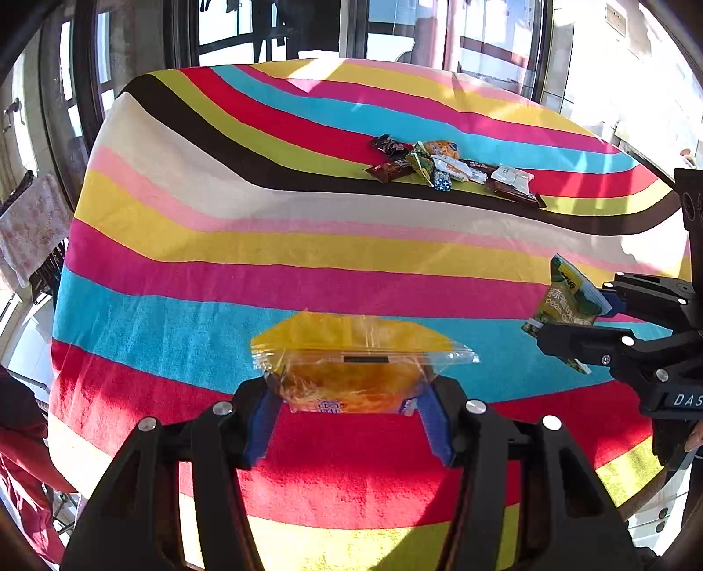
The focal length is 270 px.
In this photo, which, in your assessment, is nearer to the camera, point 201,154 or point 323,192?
point 201,154

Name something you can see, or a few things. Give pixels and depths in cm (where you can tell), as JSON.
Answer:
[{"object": "yellow clear-wrapped snack packet", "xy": [356, 356]}, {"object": "striped tablecloth", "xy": [263, 263], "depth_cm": 21.2}, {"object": "green packet", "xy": [567, 295], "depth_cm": 11.7}, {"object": "hanging towel", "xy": [30, 223]}]

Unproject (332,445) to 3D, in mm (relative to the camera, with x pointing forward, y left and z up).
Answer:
(122, 9, -81)

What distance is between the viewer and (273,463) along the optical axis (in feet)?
0.371

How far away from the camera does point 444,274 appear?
21.2 cm

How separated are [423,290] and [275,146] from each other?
266 mm

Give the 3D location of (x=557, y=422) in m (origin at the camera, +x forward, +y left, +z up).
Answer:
(0.061, -0.067, -0.044)

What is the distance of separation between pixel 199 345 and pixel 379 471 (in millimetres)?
133

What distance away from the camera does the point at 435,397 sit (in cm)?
8.5

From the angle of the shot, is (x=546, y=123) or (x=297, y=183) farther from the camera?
(x=546, y=123)

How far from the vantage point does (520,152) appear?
38.4cm

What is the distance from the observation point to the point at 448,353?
93mm

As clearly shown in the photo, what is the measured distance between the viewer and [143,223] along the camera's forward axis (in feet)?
0.646

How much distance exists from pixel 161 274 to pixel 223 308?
0.084 metres

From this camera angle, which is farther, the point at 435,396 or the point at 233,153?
the point at 233,153

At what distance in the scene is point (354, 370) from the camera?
85 millimetres

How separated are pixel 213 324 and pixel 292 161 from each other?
244 mm

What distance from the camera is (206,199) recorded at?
0.248m
